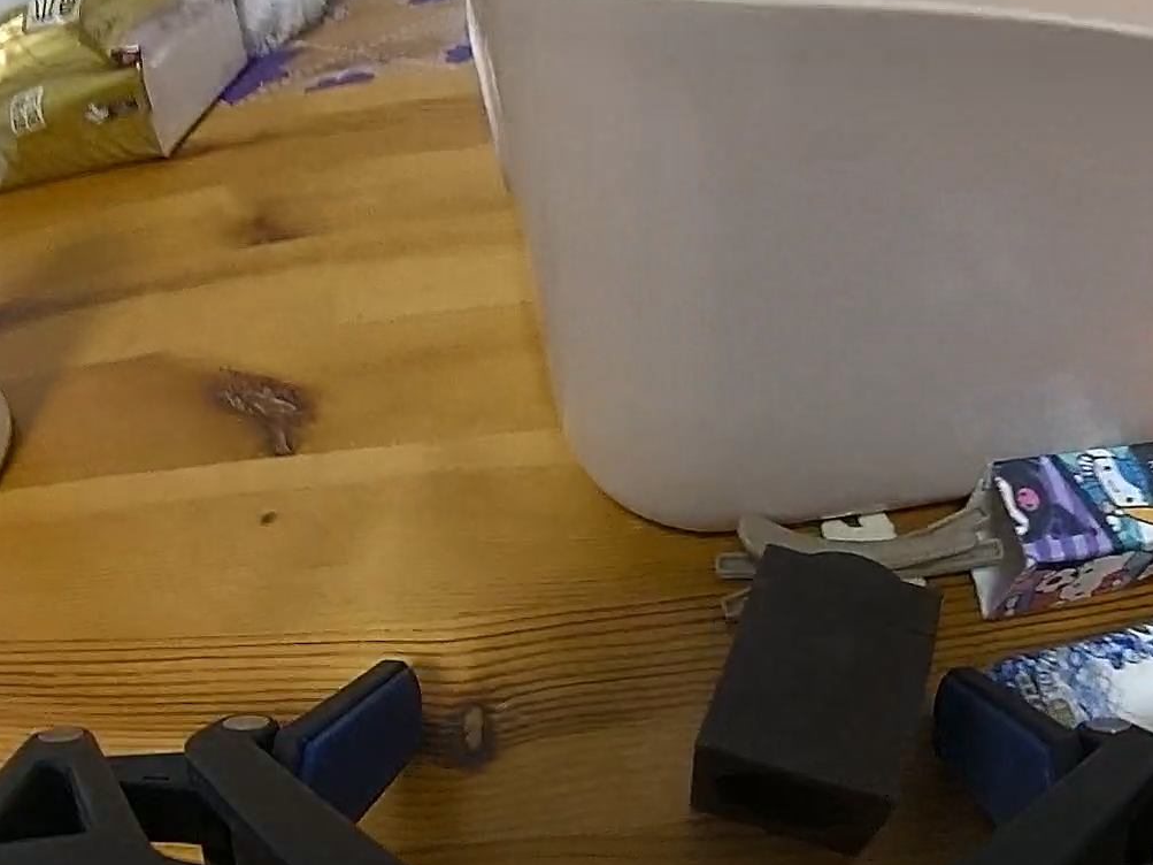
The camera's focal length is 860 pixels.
(1) To pick up the black block, how wide is it across? I need it in mm.
Solution: 31 mm.
(2) Okay, and how long is the black block? I need it in mm.
Solution: 48 mm.
(3) How far apart are the gold tissue box at pixel 89,78 and the black block at pixel 809,727 in real space, point to point? I need it in mm.
Solution: 358 mm.
(4) Distance from camera: which is greater, the gold tissue box or the black block?
Solution: The gold tissue box.
(5) How far from the camera would you say the beige bin is? I need it in mm.
Solution: 101 mm.
